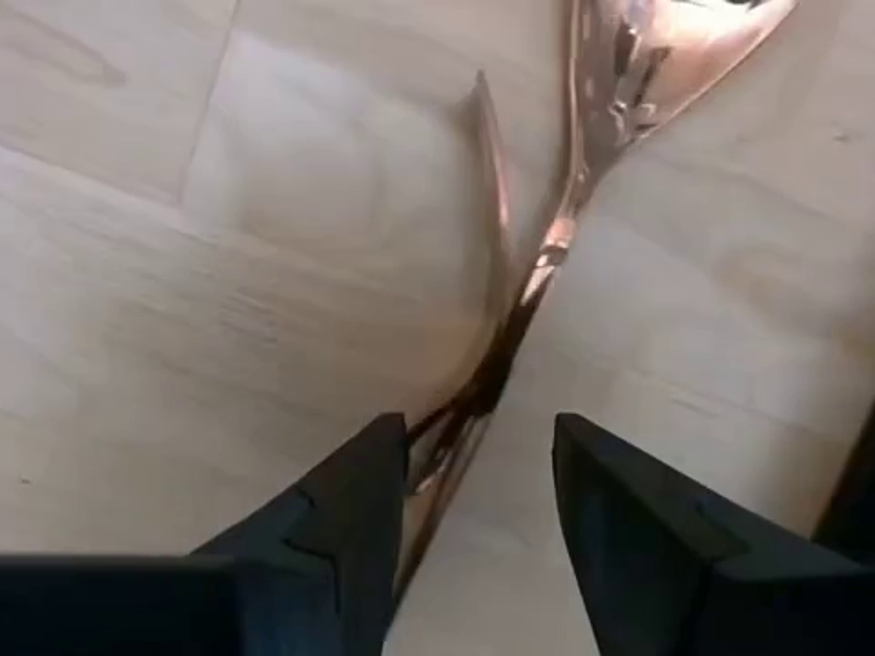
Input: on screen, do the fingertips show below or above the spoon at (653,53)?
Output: below
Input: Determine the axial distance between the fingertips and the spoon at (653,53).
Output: 2.3 centimeters
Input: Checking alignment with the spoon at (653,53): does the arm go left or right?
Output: right
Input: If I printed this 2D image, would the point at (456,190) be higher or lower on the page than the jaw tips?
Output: higher
